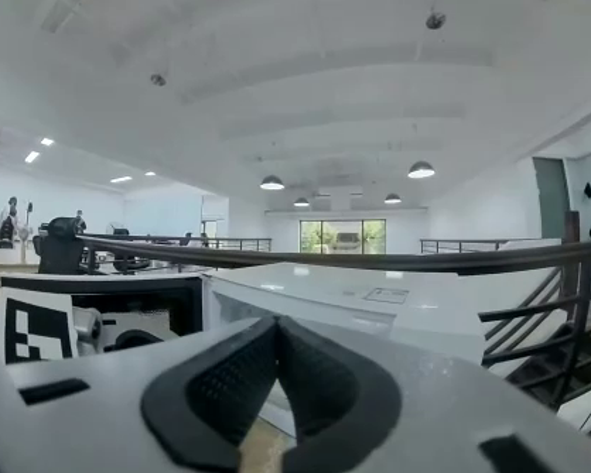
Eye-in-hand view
Q: Figure out the depth difference between the spot at <214, 132> and the closer spot at <359, 108>
I need it in meters.
A: Looks like 0.82 m.
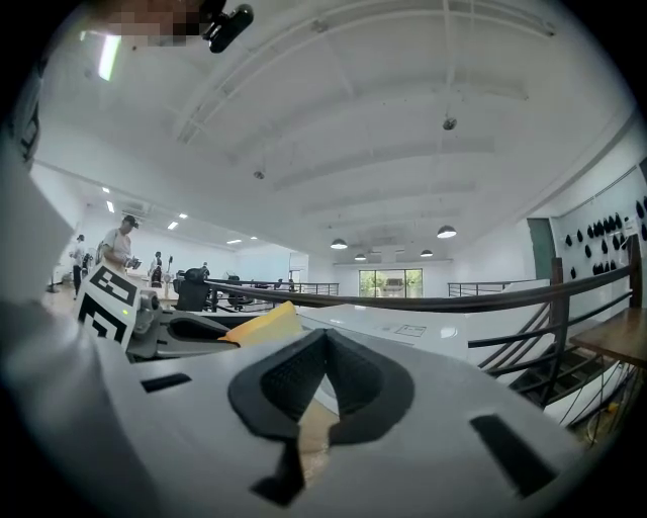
Q: Figure out the depth difference between the spot at <272, 257> and the closer spot at <298, 196>
I need it in meters.
A: Looks like 1.92 m.
